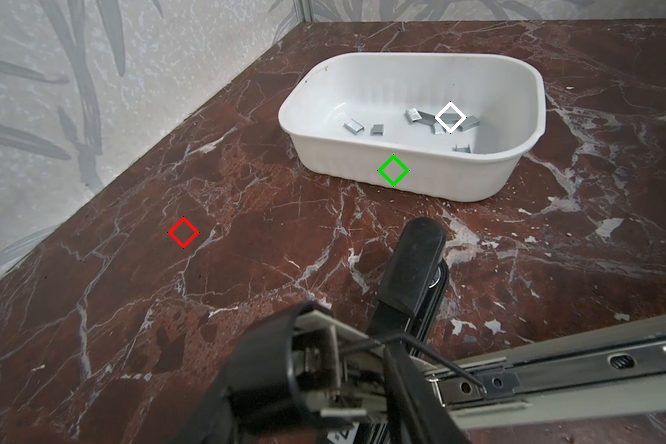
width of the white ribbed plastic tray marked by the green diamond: 0.234m
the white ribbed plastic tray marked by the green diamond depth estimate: 0.256m
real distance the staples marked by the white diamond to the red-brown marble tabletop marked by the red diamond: 0.337m
